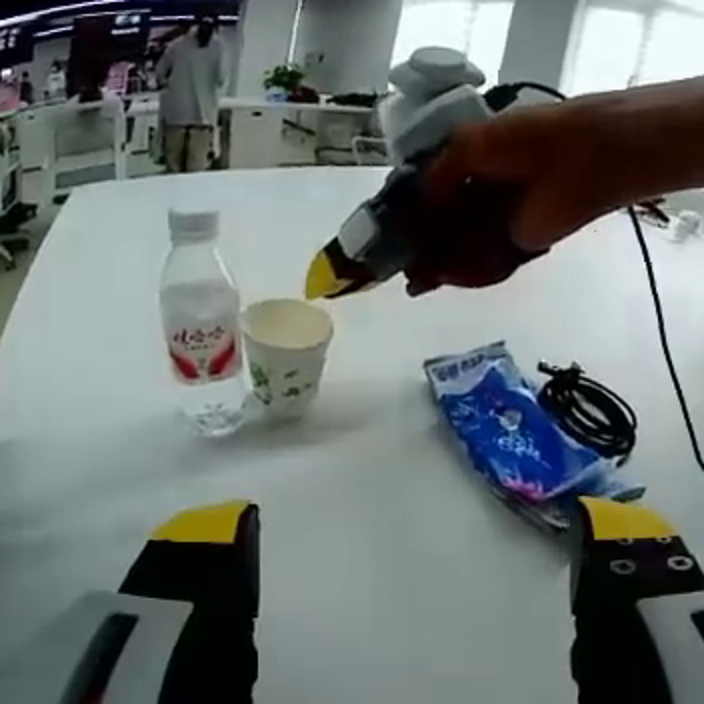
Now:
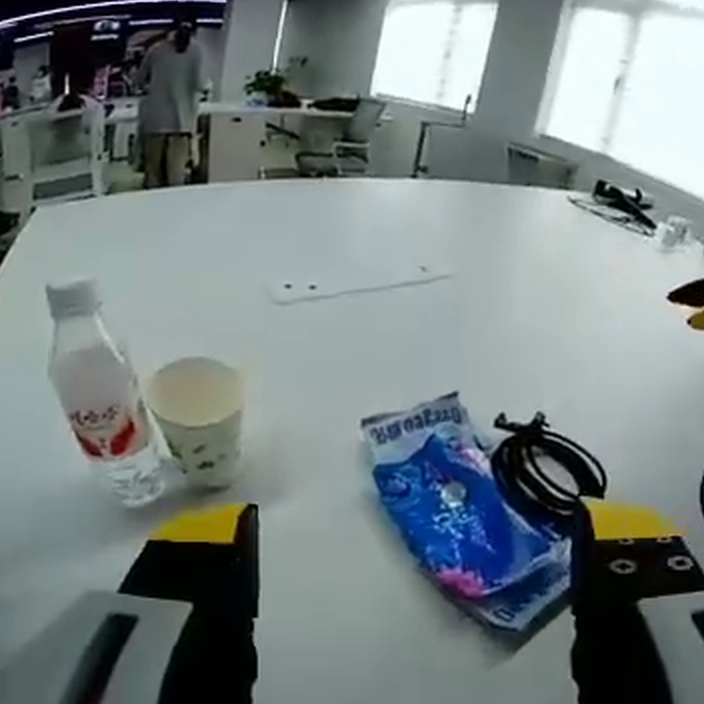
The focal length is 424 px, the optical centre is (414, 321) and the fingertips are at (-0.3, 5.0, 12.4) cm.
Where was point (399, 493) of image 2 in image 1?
[463, 418]
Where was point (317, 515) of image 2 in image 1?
[386, 442]
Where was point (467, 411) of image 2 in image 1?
[512, 358]
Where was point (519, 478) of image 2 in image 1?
[562, 413]
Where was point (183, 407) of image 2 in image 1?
[280, 333]
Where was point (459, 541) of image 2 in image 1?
[517, 457]
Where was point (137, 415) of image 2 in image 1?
[238, 338]
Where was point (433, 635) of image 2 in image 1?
[498, 540]
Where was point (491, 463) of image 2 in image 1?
[537, 399]
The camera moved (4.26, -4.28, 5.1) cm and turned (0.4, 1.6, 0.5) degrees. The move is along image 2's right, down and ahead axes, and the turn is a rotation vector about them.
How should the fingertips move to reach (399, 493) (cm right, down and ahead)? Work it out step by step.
Same point in image 1: (463, 418)
Lens distortion: too large to triangulate
Estimated depth ~ 28.8 cm
Right of the camera ~ -1.1 cm
Down from the camera ~ 12.4 cm
From the fingertips = (right, down, depth) - fingertips = (-1.1, 12.4, 28.8) - (-0.3, 5.0, 12.4) = (-0.8, 7.4, 16.4) cm
Is that point where the fingertips would close? no
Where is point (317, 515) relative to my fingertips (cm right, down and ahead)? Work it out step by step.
Same point in image 1: (386, 442)
Lens distortion: too large to triangulate
Estimated depth ~ 28.1 cm
Right of the camera ~ -7.1 cm
Down from the camera ~ 14.2 cm
From the fingertips = (right, down, depth) - fingertips = (-7.1, 14.2, 28.1) - (-0.3, 5.0, 12.4) = (-6.8, 9.2, 15.7) cm
Is that point where the fingertips would close? no
